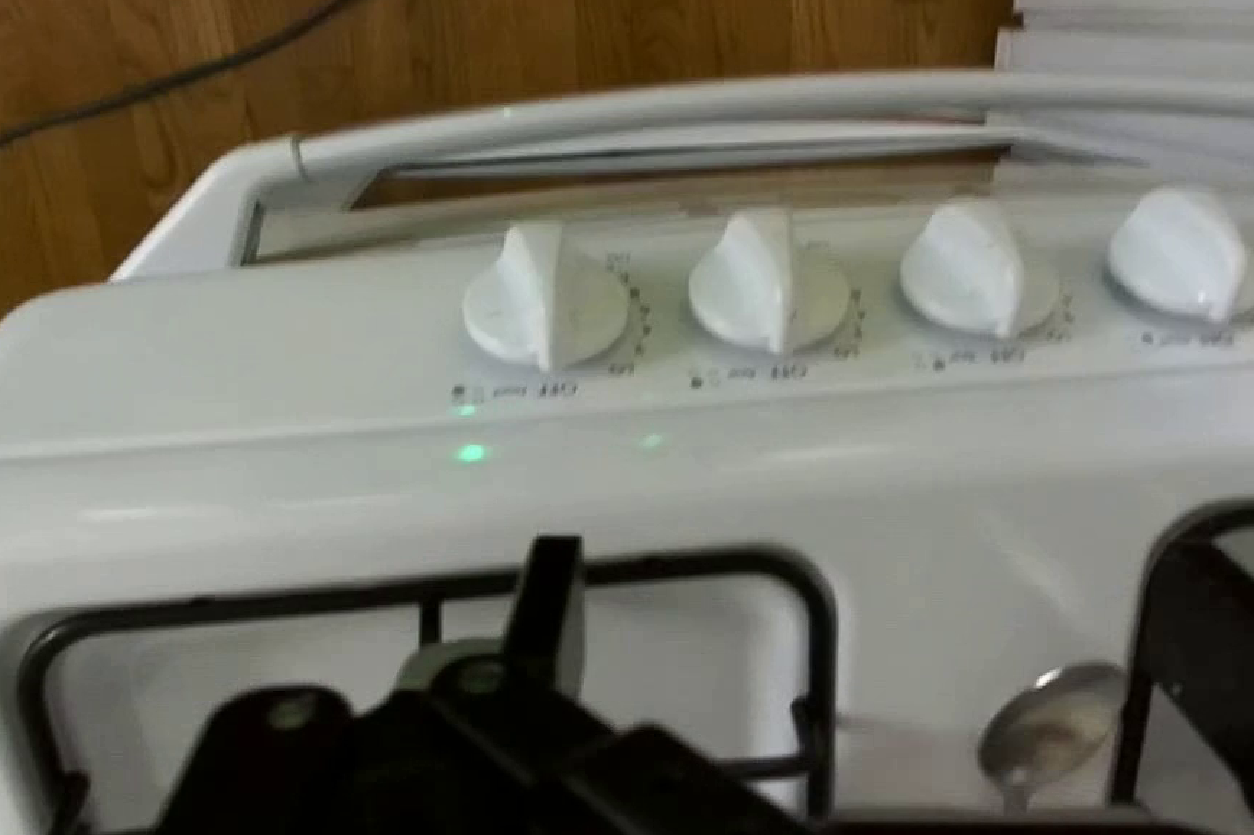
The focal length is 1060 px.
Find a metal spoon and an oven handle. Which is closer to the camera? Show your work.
Metal spoon: pixel (1049, 727), depth ≈ 31.8 cm
Oven handle: pixel (510, 137), depth ≈ 41.6 cm
Compare the depths: 31.8 < 41.6
Answer: metal spoon
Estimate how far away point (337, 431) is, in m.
0.30
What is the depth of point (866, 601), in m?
0.32
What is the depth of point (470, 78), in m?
1.14
